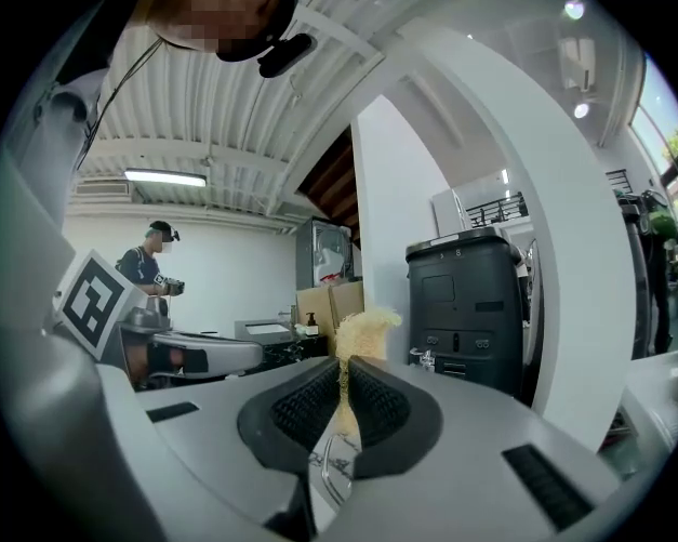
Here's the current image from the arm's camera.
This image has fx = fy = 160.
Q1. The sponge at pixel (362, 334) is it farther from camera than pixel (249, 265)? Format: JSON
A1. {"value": false}

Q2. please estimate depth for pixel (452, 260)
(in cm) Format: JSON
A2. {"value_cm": 68.0}

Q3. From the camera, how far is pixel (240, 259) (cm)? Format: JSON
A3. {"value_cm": 325.9}

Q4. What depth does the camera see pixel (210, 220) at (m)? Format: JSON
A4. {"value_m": 2.872}

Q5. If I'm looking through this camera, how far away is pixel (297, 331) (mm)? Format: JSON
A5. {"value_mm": 1065}

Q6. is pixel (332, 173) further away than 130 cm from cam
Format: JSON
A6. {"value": true}

